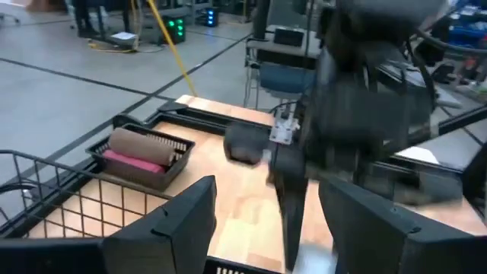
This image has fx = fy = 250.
What would you say the width of the brown roll is?
Answer:
The brown roll measures 0.039 m across.
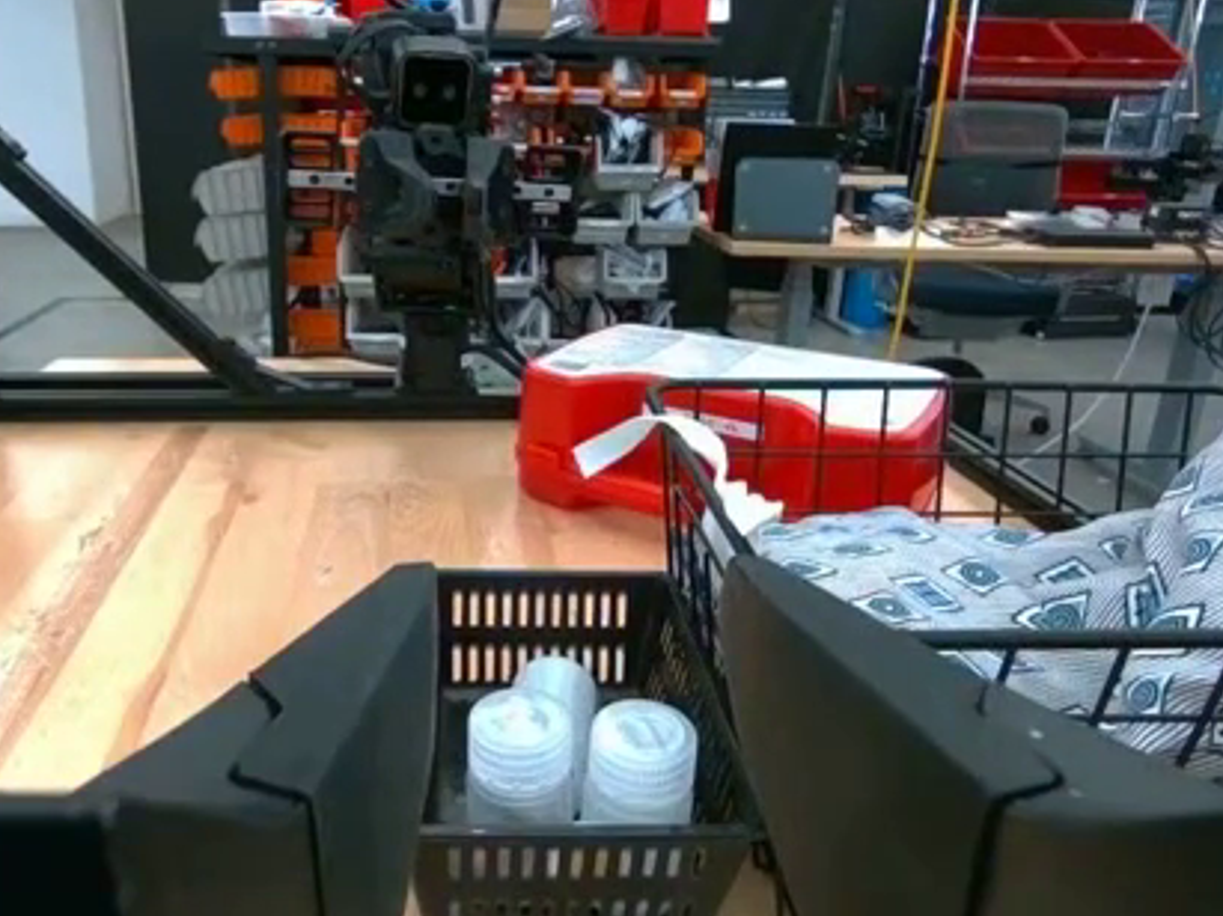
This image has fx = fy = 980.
What would you say the width of the small white round plastic vial located at [641, 765] is?
Answer:
The small white round plastic vial located at [641, 765] measures 0.031 m across.
